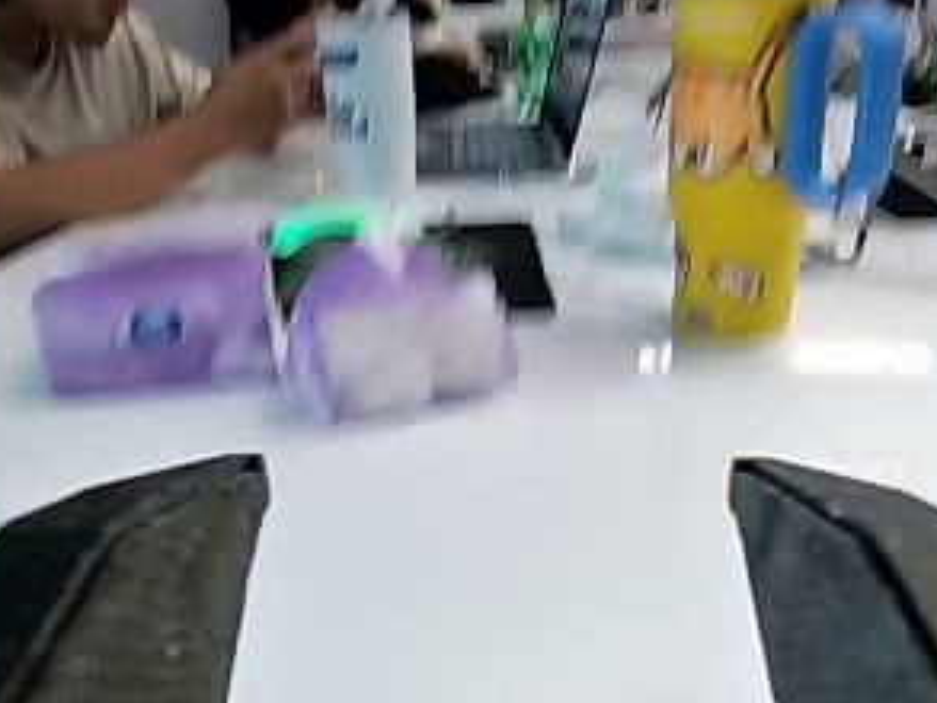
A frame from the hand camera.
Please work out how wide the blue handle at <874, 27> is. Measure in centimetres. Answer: 5 cm
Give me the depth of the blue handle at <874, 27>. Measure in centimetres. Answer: 45 cm
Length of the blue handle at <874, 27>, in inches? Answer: 4 in
